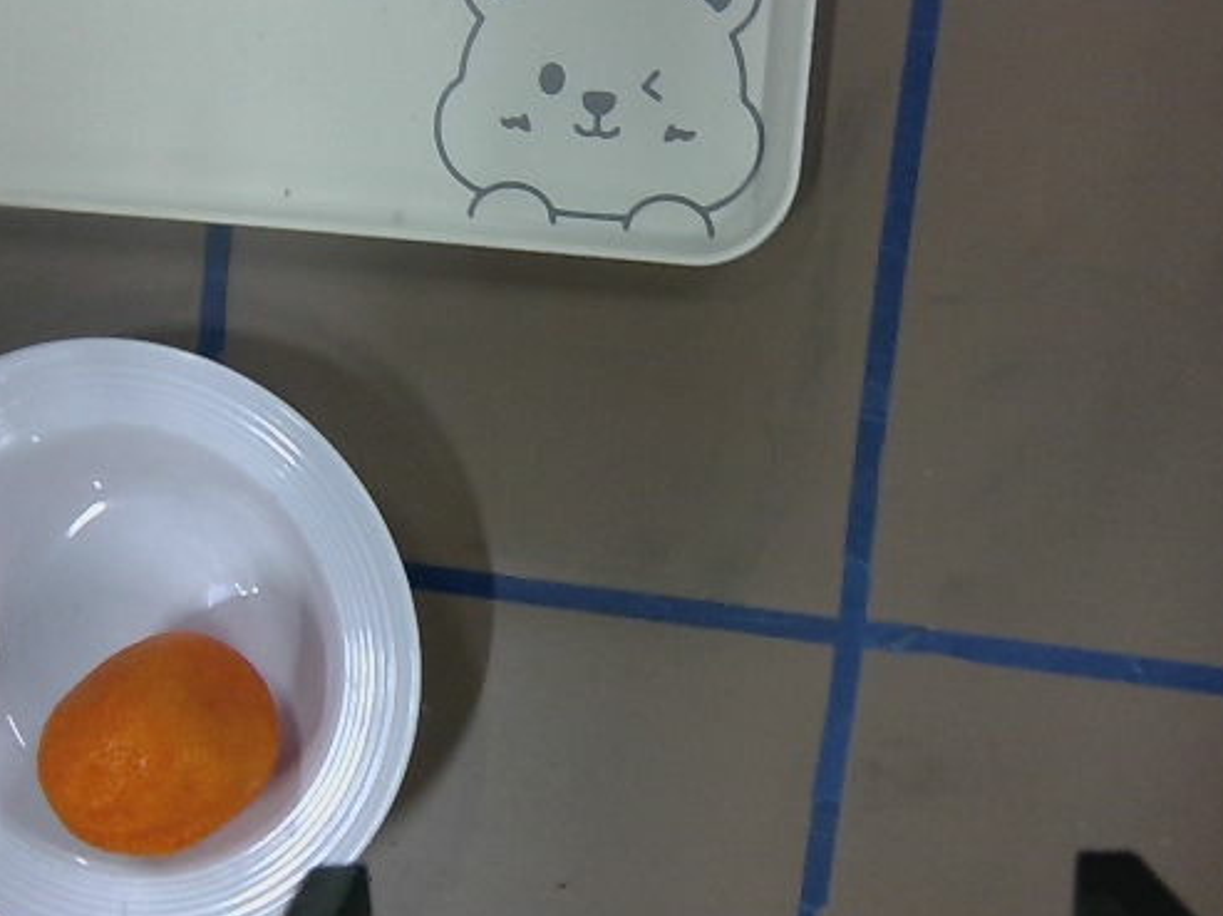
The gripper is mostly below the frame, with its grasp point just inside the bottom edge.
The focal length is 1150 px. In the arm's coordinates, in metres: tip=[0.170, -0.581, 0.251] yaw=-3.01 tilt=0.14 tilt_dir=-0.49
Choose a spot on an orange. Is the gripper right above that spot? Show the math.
Orange: at (160, 748)
Spot straight below the gripper: (750, 603)
Offset right in the image ~ -0.194 m
Offset up in the image ~ -0.039 m
Image right, in the arm's axes = (cos(yaw), sin(yaw)) = (cos(-3.01), sin(-3.01)) = (-0.991, -0.131)
Image up, in the arm's axes = (-sin(yaw), cos(yaw)) = (0.131, -0.991)
Move = offset right * image right + offset up * image up = -0.194 * (-0.991, -0.131) + (-0.039) * (0.131, -0.991) = (0.187, 0.064) m
Goal = tip + move = (0.170, -0.581) + (0.187, 0.064) = (0.357, -0.517) m
Length of the move = sqrt(0.187**2 + 0.064**2) = 0.198 m
Lined up (within 0.02 m)? 0.198 >= 0.02, so no
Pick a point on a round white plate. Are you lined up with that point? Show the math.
Round white plate: at (93, 495)
Spot straight below the gripper: (750, 603)
Offset right in the image ~ -0.239 m
Offset up in the image ~ 0.043 m
Image right, in the arm's axes = (cos(yaw), sin(yaw)) = (cos(-3.01), sin(-3.01)) = (-0.991, -0.131)
Image up, in the arm's axes = (-sin(yaw), cos(yaw)) = (0.131, -0.991)
Move = offset right * image right + offset up * image up = -0.239 * (-0.991, -0.131) + 0.043 * (0.131, -0.991) = (0.242, -0.011) m
Goal = tip + move = (0.170, -0.581) + (0.242, -0.011) = (0.412, -0.592) m
Length of the move = sqrt(0.242**2 + (-0.011)**2) = 0.242 m
Lined up (within 0.02 m)? 0.242 >= 0.02, so no
